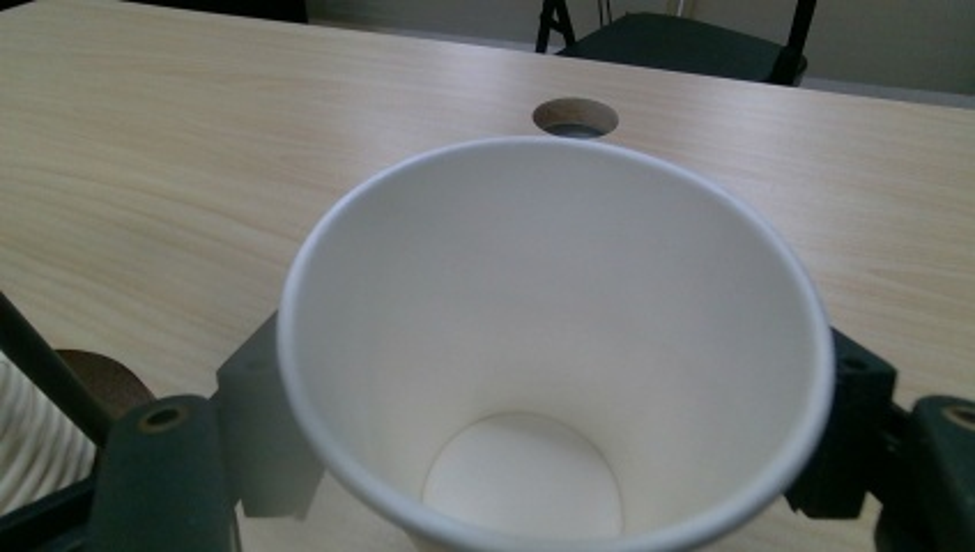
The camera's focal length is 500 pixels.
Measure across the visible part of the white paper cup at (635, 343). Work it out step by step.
Actual size ≈ 6.7 cm
Opposite edges: (277, 343), (831, 343)
Size in pixels = 831 − 277 = 554 px
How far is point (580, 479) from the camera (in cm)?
14.0
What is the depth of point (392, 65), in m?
0.347
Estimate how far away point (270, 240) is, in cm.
21.7
